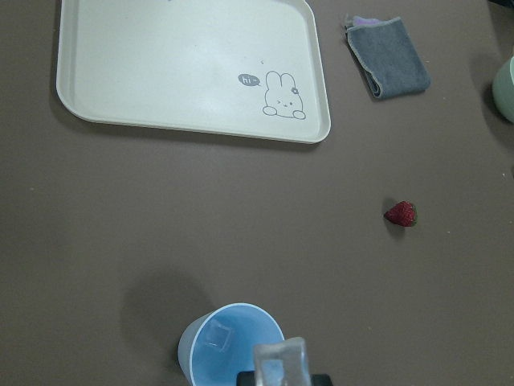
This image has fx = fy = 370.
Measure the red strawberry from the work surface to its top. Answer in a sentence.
Its top is 1.1 inches up.

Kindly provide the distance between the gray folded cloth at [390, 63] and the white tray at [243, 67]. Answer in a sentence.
It comes to 9.6 inches.

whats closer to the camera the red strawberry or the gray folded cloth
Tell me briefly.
The red strawberry.

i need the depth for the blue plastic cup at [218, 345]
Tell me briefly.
Estimated at 13.6 inches.

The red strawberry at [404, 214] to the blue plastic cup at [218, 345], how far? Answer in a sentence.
I get 10.7 inches.

